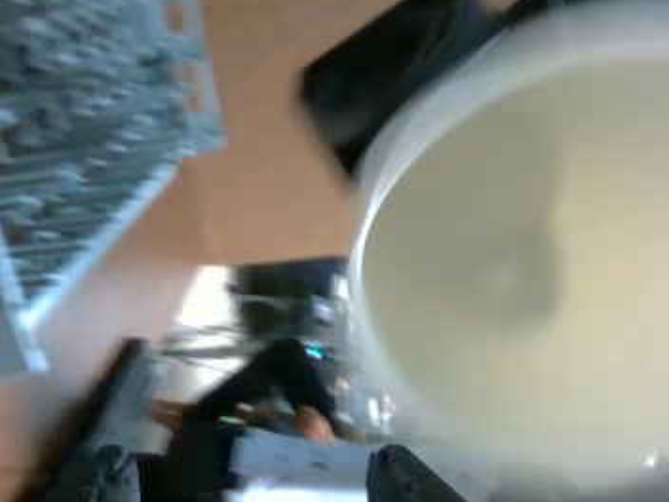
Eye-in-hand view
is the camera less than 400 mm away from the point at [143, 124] No
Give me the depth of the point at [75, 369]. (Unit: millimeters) ~551 mm
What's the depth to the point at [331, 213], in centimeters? ~97.2 cm
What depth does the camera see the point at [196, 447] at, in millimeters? ~475 mm
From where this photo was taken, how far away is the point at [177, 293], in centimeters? ~84.6 cm
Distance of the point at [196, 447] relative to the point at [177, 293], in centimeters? ~39.9 cm
